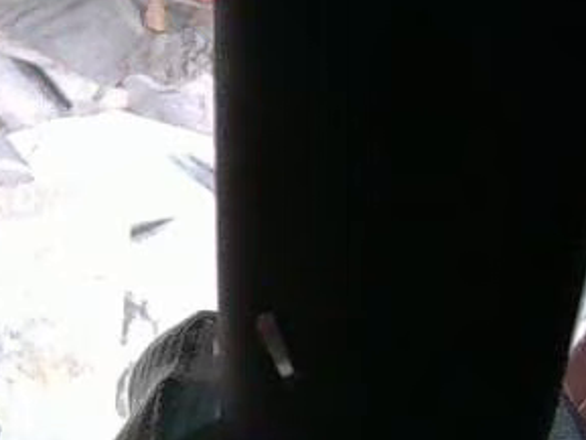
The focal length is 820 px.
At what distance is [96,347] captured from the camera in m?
1.144

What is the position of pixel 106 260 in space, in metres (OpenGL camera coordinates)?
(-0.297, -0.064, -1.300)

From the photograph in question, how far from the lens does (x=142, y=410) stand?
6.9 centimetres

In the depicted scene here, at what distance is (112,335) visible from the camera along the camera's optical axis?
117.3cm

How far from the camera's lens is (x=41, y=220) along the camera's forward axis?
132.5 cm

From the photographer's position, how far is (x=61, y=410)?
1037 mm

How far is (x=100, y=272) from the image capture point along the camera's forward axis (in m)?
1.274

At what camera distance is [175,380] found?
0.070m

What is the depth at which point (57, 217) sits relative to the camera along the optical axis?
134.4 cm

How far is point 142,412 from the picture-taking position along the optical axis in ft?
0.224
